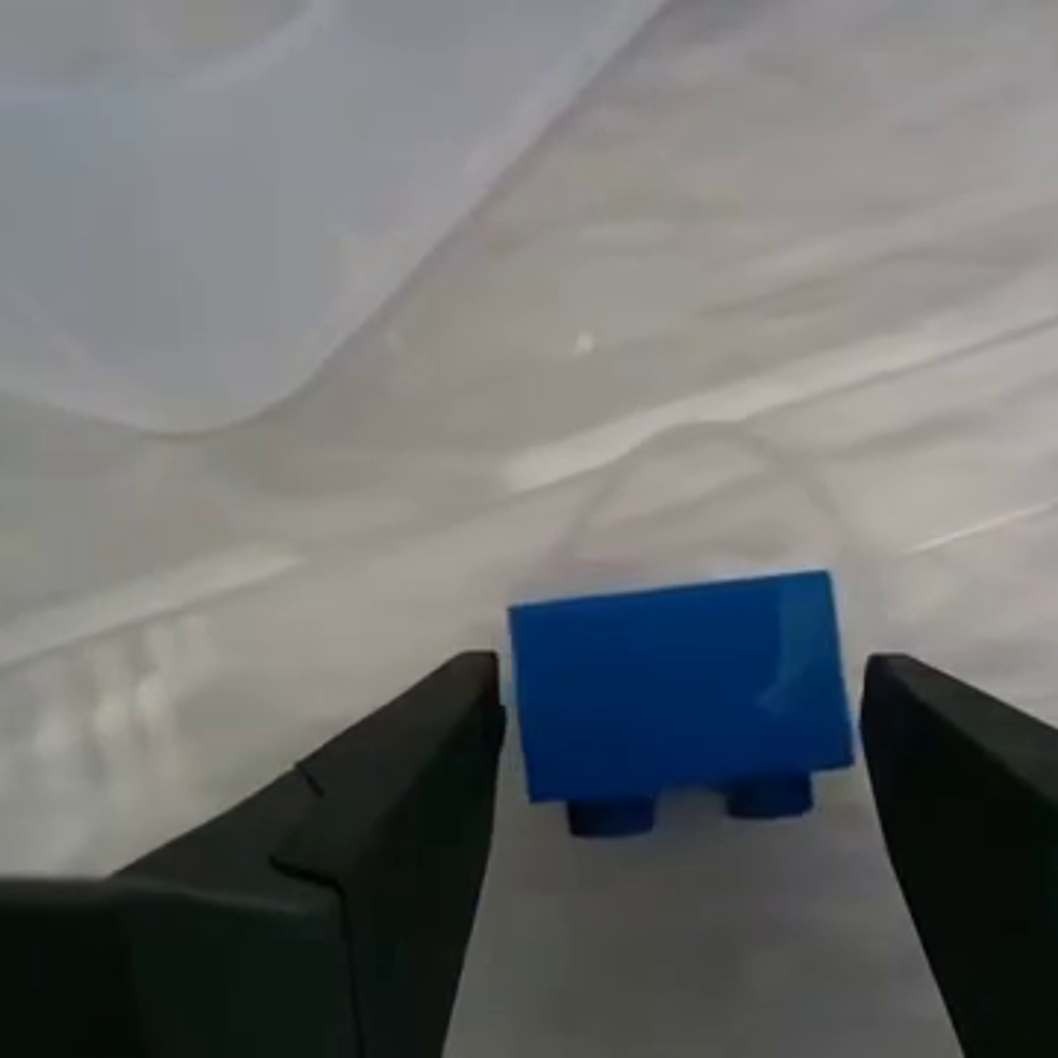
The camera sees the blue block at <680, 706> at a depth of 4.0 inches.
The actual length of the blue block at <680, 706> is close to 1.4 inches.
To fit around the blue block at <680, 706>, the fingers should spread 0.8 inches.
